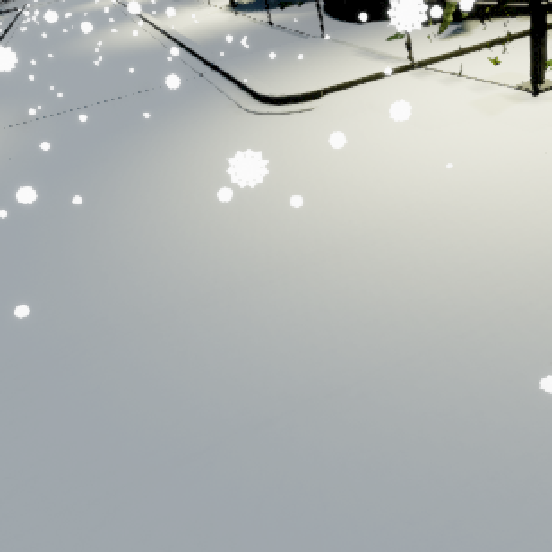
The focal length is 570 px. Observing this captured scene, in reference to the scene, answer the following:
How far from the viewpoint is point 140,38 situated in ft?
79.8

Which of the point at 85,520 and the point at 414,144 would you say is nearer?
the point at 85,520

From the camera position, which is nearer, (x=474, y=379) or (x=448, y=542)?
(x=448, y=542)

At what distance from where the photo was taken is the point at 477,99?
9591 millimetres

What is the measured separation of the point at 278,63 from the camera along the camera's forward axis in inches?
559

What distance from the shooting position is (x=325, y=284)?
6124 millimetres

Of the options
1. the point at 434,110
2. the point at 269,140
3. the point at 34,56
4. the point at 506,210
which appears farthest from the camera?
the point at 34,56

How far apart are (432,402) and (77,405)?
3.13 meters

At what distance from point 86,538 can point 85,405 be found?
1.38 metres

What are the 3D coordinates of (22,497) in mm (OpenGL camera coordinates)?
(-1881, -1640, -4722)

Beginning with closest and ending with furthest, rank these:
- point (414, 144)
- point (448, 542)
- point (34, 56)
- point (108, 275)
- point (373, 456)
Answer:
point (448, 542), point (373, 456), point (108, 275), point (414, 144), point (34, 56)

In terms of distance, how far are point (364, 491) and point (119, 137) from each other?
10.3 m

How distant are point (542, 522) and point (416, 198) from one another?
454 cm

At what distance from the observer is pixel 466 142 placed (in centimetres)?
840

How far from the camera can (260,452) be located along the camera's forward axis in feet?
14.7

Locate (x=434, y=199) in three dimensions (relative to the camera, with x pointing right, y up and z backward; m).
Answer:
(2.06, 1.00, -7.13)

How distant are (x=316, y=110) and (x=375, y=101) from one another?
121cm

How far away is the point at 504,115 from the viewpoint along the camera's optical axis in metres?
8.88

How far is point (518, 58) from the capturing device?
11.1 m

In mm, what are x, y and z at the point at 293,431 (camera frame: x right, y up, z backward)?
(157, -1176, -4575)

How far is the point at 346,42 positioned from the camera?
14.8 m

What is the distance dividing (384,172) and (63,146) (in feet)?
25.3
